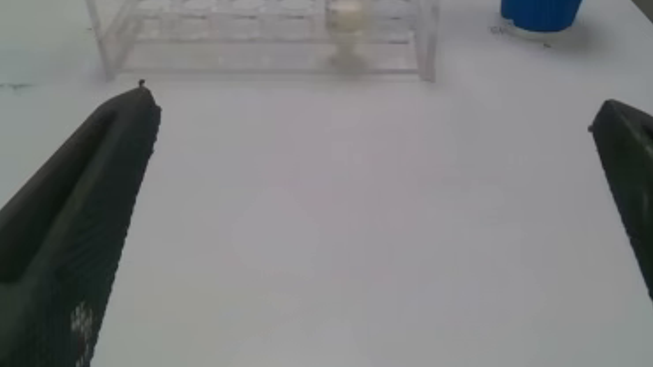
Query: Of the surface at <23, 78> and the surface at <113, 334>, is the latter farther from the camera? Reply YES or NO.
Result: NO
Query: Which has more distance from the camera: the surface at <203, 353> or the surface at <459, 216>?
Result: The more distant is the surface at <459, 216>.
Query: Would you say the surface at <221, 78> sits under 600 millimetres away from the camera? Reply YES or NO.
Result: YES
